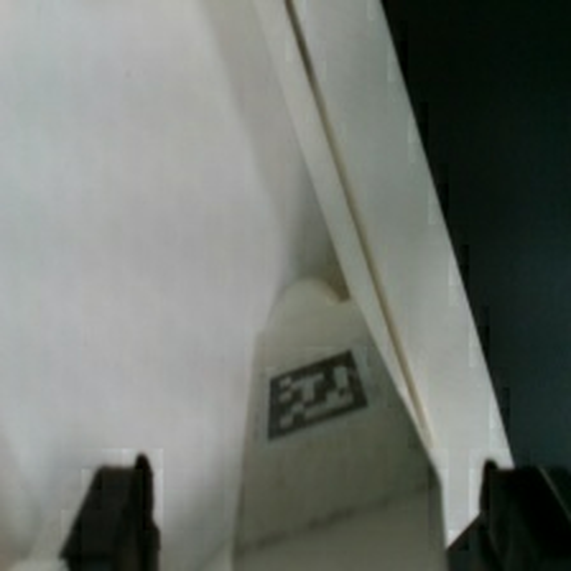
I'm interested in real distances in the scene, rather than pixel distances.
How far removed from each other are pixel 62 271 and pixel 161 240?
0.035 m

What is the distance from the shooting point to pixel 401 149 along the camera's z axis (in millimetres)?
112

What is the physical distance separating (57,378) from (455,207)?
145mm

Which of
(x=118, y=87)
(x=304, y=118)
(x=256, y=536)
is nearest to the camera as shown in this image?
(x=256, y=536)

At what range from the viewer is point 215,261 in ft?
0.462

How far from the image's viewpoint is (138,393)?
0.146 m

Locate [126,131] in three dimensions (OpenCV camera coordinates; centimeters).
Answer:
(-5.5, -2.8, 13.5)

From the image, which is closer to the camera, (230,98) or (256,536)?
(256,536)

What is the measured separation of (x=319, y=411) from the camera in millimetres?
82

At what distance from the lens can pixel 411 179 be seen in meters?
0.113

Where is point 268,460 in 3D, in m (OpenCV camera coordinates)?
(-0.004, 0.019, 0.075)

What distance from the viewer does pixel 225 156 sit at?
137 millimetres

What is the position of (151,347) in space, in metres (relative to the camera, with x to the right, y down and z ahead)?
(-0.049, 0.013, 0.144)

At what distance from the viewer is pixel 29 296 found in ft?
0.462

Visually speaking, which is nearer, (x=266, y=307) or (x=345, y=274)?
(x=345, y=274)

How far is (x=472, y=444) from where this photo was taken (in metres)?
0.123

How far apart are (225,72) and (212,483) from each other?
0.083 meters

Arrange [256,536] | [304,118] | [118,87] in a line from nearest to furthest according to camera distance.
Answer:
[256,536] < [304,118] < [118,87]

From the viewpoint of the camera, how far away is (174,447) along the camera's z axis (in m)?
0.148

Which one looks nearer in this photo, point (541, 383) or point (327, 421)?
point (327, 421)

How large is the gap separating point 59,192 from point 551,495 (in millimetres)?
146
